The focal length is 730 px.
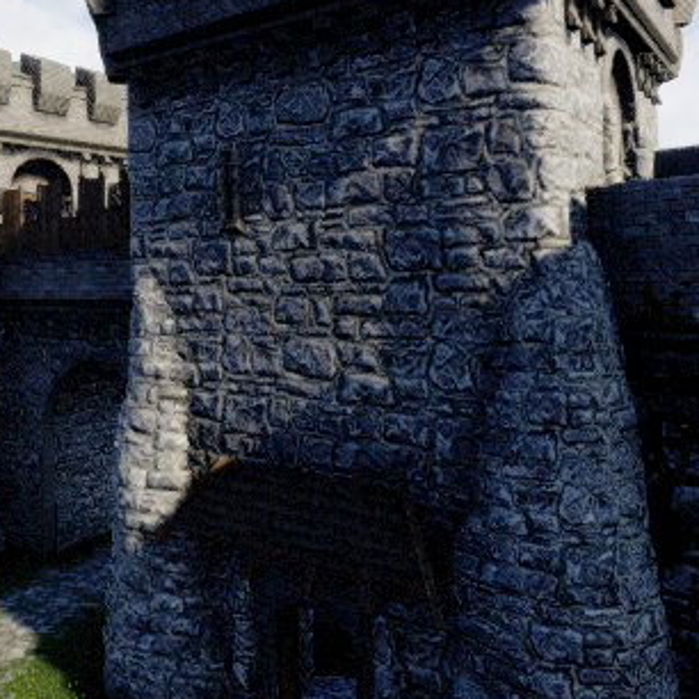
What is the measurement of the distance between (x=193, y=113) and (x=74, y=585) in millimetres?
14857

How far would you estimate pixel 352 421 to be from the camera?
14083mm

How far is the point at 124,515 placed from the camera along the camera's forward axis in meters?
16.6

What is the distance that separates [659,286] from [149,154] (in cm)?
1071

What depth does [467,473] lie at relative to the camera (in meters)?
13.1

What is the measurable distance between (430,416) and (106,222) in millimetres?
12198

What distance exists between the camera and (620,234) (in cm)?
1274

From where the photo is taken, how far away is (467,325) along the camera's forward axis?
501 inches

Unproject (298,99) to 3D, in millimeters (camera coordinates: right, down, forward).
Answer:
(-1015, -4955, 13823)

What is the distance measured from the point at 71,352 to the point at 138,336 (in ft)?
25.4

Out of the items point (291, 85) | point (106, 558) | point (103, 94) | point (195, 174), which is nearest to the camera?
point (291, 85)

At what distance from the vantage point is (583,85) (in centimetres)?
1301

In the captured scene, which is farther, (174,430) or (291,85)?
(174,430)

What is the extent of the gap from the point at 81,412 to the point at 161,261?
1105cm

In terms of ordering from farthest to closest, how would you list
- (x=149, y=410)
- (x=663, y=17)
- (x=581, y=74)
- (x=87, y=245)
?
(x=87, y=245) > (x=663, y=17) > (x=149, y=410) > (x=581, y=74)

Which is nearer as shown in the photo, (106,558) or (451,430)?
(451,430)

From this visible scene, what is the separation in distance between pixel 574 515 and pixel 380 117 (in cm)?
719

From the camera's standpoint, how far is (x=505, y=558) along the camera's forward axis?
12.2 meters

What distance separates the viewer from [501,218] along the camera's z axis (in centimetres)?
1218

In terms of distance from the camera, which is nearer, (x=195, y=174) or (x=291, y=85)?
(x=291, y=85)

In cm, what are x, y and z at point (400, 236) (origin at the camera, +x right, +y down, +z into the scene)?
(88, -208, 1311)

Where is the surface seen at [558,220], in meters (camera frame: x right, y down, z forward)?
(3.27, -2.12, 11.91)

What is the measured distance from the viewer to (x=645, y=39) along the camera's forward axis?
16008mm
